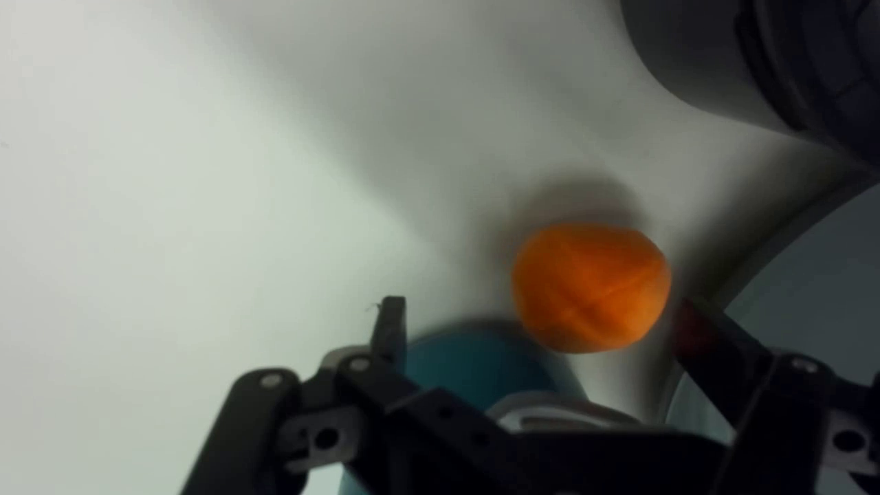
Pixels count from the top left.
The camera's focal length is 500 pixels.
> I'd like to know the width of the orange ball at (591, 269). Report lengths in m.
0.059 m.
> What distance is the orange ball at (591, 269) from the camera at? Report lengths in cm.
18.5 cm.
